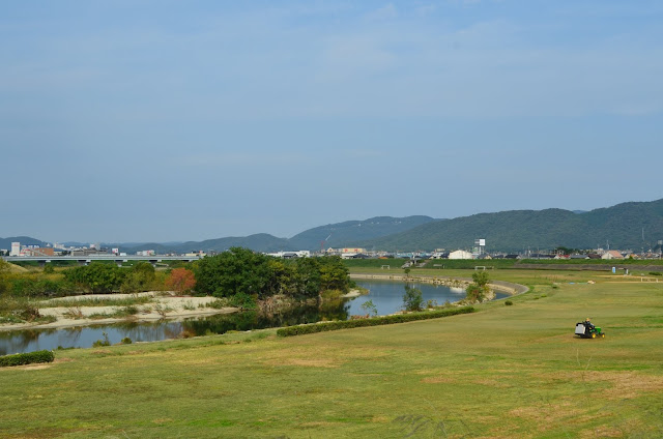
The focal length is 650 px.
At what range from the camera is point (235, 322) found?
58.7 metres

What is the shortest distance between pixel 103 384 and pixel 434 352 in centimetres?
1397

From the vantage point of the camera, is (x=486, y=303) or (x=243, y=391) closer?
(x=243, y=391)

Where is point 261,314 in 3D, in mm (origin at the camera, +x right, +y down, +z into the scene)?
(-7261, 9842, 68000)

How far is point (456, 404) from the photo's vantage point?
18188mm

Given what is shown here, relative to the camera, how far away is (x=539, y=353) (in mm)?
27328

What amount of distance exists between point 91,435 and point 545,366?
15.8 meters

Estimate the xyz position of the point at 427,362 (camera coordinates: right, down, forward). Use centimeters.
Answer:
(381, 570, 2603)

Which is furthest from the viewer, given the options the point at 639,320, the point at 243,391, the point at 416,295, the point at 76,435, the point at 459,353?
the point at 416,295

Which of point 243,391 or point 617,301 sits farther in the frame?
point 617,301

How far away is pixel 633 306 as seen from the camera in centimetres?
5041

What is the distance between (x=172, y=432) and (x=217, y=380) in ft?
23.9

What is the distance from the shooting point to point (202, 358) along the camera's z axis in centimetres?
2923

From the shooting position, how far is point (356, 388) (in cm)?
2100

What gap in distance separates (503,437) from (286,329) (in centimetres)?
2397

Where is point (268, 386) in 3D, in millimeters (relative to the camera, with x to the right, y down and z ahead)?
(-2091, 5580, 21844)

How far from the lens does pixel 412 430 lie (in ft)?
51.4

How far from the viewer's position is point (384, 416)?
17109 mm

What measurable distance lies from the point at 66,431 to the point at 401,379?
1092cm

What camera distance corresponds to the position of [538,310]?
50750mm

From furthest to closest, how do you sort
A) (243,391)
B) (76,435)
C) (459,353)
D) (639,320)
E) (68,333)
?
(68,333) → (639,320) → (459,353) → (243,391) → (76,435)

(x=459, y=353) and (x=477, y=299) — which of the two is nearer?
(x=459, y=353)

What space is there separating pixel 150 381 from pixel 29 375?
17.7 ft
